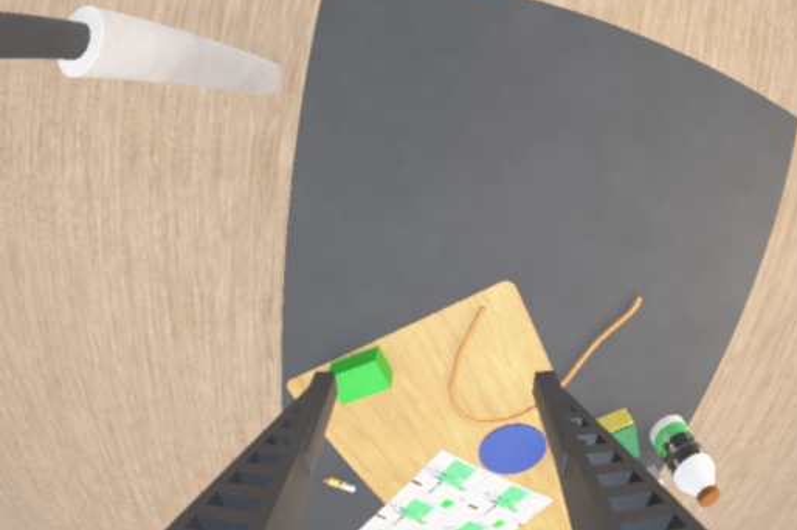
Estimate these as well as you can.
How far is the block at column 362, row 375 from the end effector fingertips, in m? The gap is 0.347 m.
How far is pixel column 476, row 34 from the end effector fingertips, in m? The gap is 0.360 m.
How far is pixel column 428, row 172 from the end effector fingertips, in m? The gap is 0.319 m.
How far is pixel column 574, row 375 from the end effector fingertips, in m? The gap is 0.419 m.
